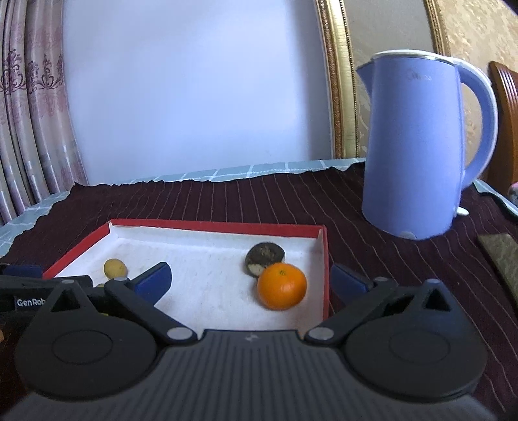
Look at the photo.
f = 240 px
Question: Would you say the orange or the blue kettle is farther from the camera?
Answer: blue kettle

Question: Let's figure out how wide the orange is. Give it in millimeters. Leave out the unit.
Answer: 43

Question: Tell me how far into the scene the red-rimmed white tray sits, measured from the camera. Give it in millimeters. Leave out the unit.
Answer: 225

